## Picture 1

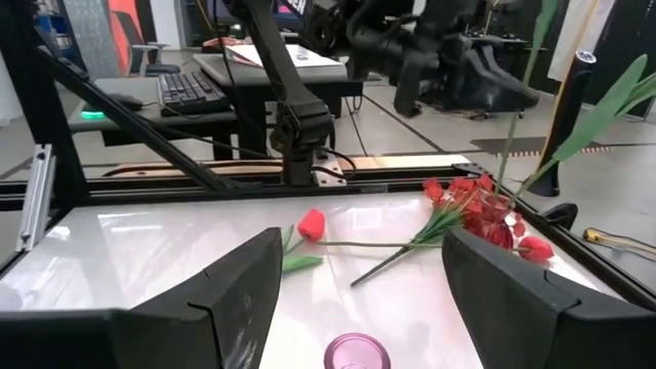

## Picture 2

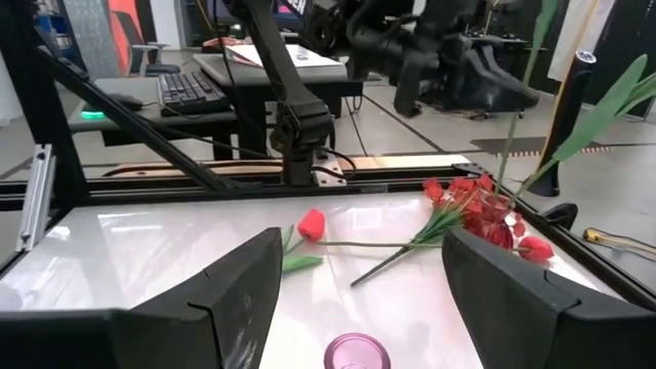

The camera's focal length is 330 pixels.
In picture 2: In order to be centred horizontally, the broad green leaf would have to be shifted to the left.
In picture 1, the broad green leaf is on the right.
